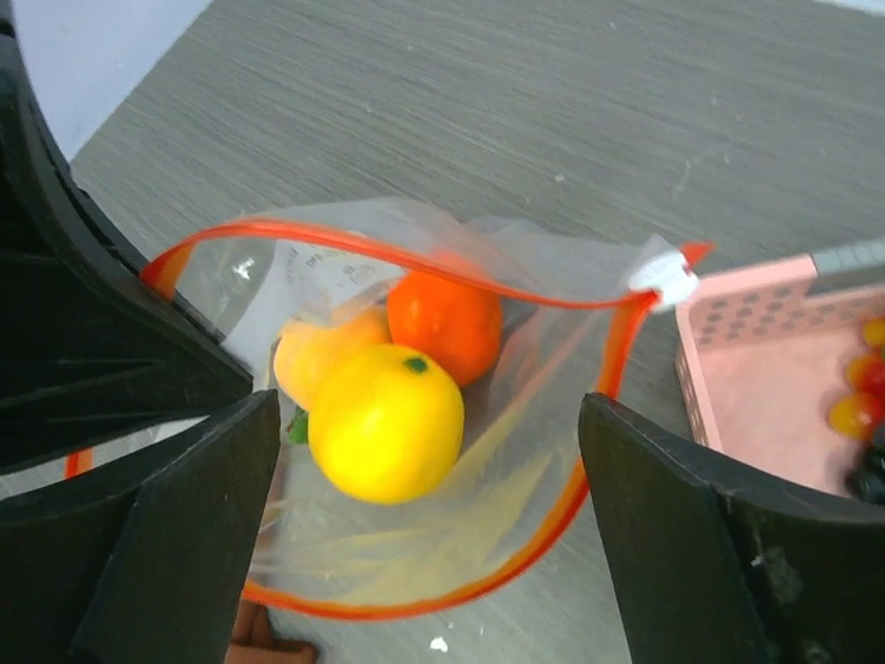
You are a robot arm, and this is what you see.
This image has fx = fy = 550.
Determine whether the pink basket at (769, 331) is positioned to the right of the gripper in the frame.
yes
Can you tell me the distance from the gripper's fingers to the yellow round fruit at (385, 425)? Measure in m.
0.109 m
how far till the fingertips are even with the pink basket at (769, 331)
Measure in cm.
11.6 cm
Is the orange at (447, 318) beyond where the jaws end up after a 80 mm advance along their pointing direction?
yes
